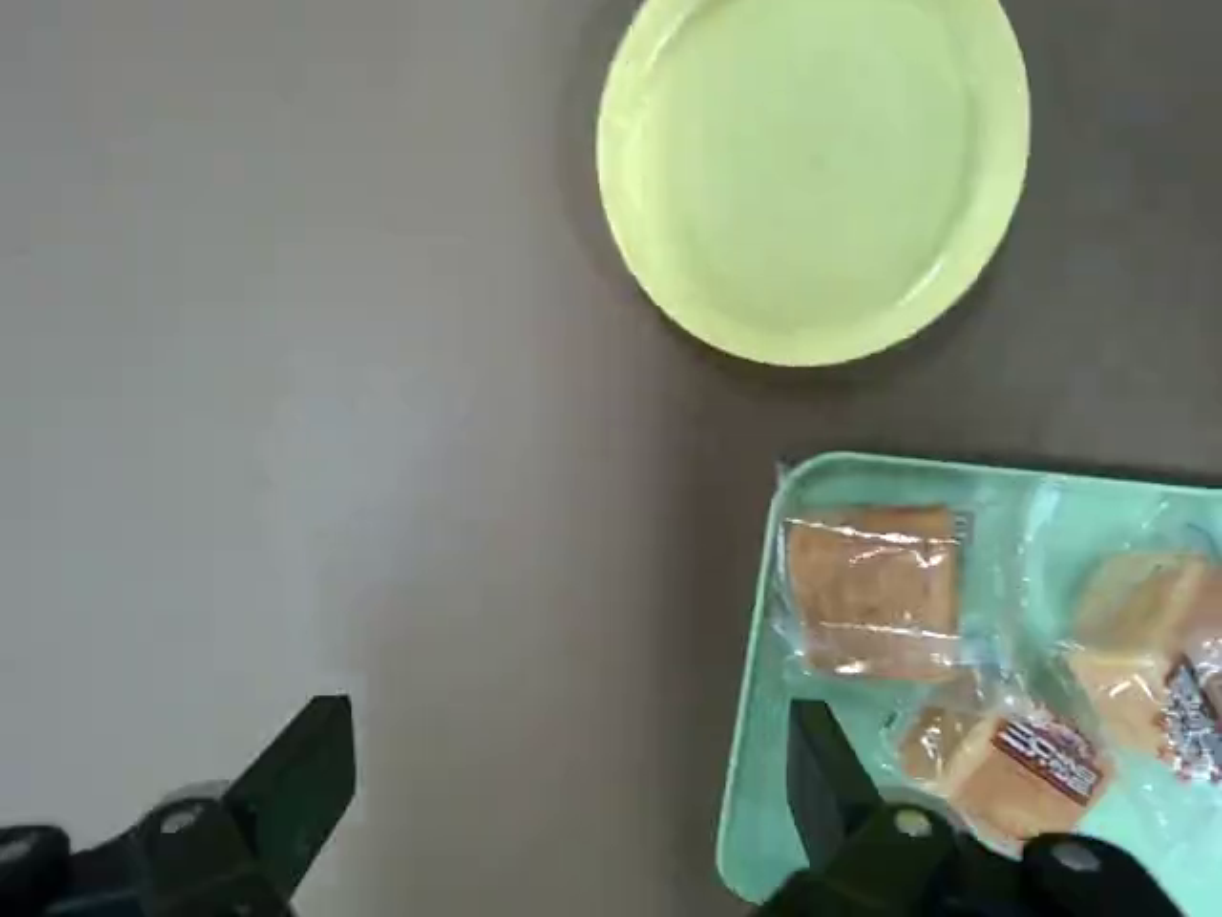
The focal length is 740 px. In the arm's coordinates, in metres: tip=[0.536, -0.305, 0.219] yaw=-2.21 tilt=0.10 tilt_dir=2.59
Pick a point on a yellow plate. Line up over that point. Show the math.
Yellow plate: pixel (814, 174)
Where the gripper would land: (601, 472)
Offset right in the picture ≈ 0.097 m
Offset up in the picture ≈ 0.141 m
Picture right, in the arm's axes = (cos(yaw), sin(yaw)) = (cos(-2.21), sin(-2.21)) = (-0.597, -0.803)
Picture up, in the arm's axes = (-sin(yaw), cos(yaw)) = (0.803, -0.597)
Move = offset right × picture right + offset up × picture up = 0.097 × (-0.597, -0.803) + 0.141 × (0.803, -0.597) = (0.055, -0.162) m
Goal = tip + move = (0.536, -0.305) + (0.055, -0.162) = (0.591, -0.467) m
Length of the move = √(0.055² + (-0.162)²) = 0.171 m
Lined up before the move (within 0.02 m)? 0.171 ≥ 0.02, so no
